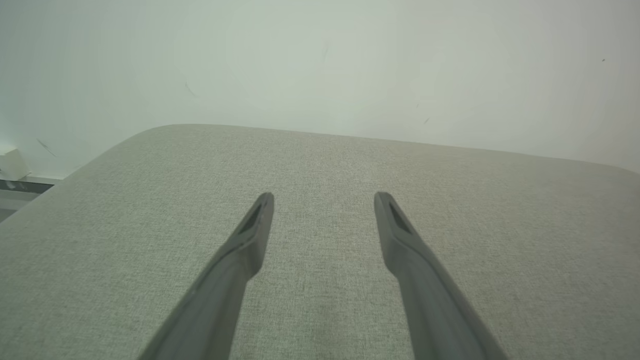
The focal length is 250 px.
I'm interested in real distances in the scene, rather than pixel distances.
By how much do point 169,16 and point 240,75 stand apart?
0.180 meters

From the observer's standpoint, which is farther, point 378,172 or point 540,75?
point 540,75

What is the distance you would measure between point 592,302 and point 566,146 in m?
0.677

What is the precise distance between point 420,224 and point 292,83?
1.549 ft

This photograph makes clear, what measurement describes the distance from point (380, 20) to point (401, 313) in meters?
0.567

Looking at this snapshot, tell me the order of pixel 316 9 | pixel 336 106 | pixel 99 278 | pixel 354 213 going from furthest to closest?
pixel 336 106 > pixel 316 9 > pixel 354 213 > pixel 99 278

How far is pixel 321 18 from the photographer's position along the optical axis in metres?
0.535

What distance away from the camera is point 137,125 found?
0.654m

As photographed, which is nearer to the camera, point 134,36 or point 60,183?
point 60,183

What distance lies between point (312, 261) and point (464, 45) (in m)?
0.600

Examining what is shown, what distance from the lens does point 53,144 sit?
68.0 centimetres

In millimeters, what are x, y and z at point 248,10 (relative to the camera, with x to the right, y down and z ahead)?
(-148, -354, 528)

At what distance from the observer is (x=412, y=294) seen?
69mm

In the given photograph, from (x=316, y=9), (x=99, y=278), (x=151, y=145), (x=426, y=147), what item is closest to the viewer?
(x=99, y=278)

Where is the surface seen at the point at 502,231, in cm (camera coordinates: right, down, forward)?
(19.4, 5.5, 25.8)

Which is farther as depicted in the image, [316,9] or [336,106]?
[336,106]

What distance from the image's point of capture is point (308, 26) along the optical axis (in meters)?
0.544

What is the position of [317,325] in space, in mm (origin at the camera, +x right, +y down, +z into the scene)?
(-2, 104, 172)

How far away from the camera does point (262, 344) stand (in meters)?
0.160

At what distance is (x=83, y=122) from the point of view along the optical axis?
25.54 inches

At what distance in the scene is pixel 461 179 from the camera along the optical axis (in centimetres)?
34.3

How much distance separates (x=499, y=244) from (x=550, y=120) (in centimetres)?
61.3

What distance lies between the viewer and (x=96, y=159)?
1.169ft
